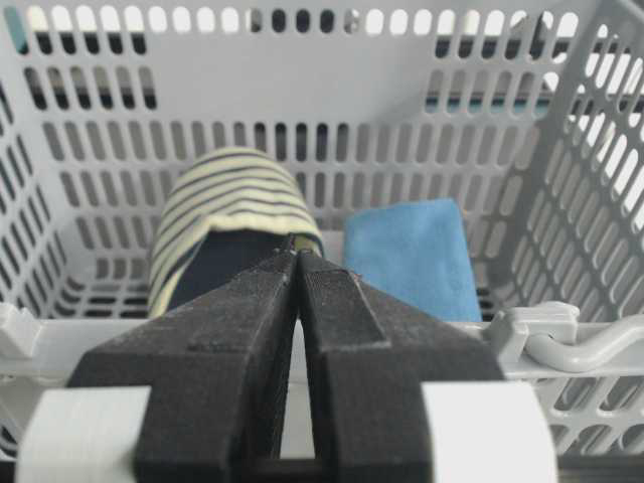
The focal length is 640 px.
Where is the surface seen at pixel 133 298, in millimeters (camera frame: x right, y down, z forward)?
(-147, 51, 530)

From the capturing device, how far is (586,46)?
428mm

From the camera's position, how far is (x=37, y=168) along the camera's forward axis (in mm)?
470

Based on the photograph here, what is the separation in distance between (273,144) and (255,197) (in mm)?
80

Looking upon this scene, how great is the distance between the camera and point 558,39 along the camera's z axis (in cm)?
44.0

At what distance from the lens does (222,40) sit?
428 millimetres

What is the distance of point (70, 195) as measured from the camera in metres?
0.518

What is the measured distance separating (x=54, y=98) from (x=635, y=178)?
0.388 m

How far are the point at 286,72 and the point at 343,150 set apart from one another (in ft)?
0.274

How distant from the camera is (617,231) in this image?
38.6 centimetres

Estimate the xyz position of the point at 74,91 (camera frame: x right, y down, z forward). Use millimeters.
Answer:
(-168, -104, 456)

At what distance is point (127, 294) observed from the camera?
0.531m

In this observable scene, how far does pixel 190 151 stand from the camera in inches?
19.10

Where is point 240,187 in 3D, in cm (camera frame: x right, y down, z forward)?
(-4.7, -3.3, 42.9)

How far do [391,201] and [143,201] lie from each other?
0.202m

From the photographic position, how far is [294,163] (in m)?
0.494

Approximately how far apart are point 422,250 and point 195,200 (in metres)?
0.155

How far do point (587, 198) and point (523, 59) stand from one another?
0.350 feet
